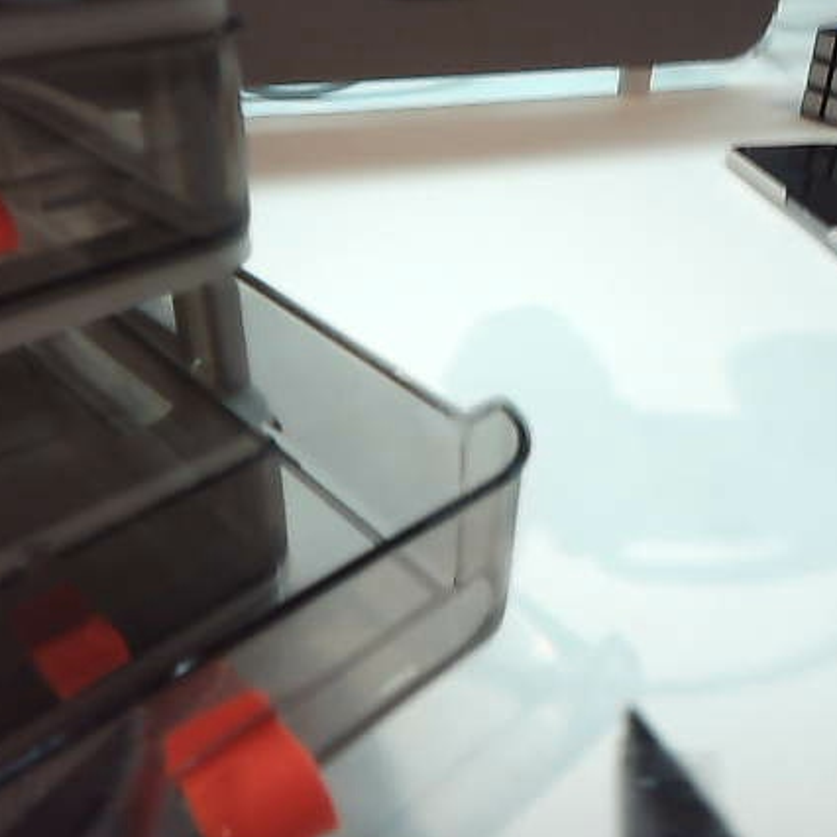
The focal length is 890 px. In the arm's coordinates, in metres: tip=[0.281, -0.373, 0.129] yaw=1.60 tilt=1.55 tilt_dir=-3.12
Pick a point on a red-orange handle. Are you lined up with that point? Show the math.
Red-orange handle: pixel (242, 792)
Going straight down, the gripper lands: below the image
Error right in the image: about -0.020 m
Error up in the image: about 0.012 m
Image right, in the arm's axes = (cos(yaw), sin(yaw)) = (cos(1.60), sin(1.60)) = (-0.029, 1.000)
Image up, in the arm's axes = (-sin(yaw), cos(yaw)) = (-1.000, -0.029)
Move = error right * image right + error up * image up = -0.020 * (-0.029, 1.000) + 0.012 * (-1.000, -0.029) = (-0.011, -0.020) m
Target = tip + move = (0.281, -0.373) + (-0.011, -0.020) = (0.270, -0.393) m
Length of the move = sqrt((-0.011)^2 + (-0.020)^2) = 0.023 m
Lined up (within 0.02 m)? 0.023 >= 0.02, so no
